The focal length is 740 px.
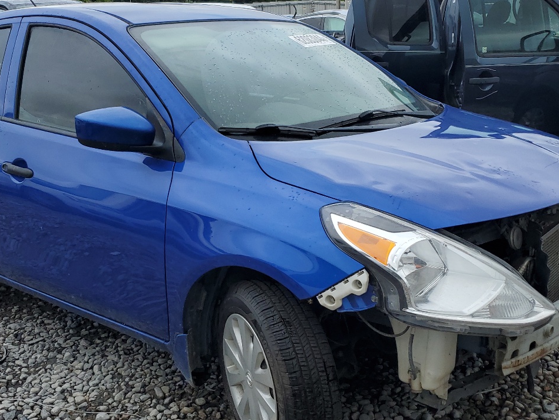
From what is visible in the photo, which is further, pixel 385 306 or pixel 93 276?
pixel 93 276

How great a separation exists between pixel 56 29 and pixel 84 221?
1015mm

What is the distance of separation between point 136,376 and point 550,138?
2.20 metres

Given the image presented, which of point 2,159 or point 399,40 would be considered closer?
point 2,159

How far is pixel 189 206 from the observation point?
275cm

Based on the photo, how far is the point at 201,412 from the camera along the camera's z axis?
3209 mm

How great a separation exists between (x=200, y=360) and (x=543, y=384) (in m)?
1.57

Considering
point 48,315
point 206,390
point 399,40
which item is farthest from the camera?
point 399,40

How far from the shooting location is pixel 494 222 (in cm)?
267

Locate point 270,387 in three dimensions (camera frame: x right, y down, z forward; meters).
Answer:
(-0.03, 0.64, 2.63)

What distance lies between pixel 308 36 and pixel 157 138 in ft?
4.29

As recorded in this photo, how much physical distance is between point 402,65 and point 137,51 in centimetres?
346

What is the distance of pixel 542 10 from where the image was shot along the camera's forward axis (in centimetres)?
587

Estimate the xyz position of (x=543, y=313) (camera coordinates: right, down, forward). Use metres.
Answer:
(0.83, 0.32, 2.34)

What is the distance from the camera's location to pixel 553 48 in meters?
5.75

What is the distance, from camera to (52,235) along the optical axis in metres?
3.36

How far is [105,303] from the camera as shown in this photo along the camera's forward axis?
3.24 metres

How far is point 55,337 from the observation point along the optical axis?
158 inches

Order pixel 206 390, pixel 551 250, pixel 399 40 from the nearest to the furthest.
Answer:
1. pixel 551 250
2. pixel 206 390
3. pixel 399 40

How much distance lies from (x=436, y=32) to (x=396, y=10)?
451mm

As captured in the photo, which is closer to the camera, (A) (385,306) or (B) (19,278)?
(A) (385,306)

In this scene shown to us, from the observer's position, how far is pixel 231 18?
375cm

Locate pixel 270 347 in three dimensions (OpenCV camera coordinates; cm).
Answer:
(-3, 47, 252)
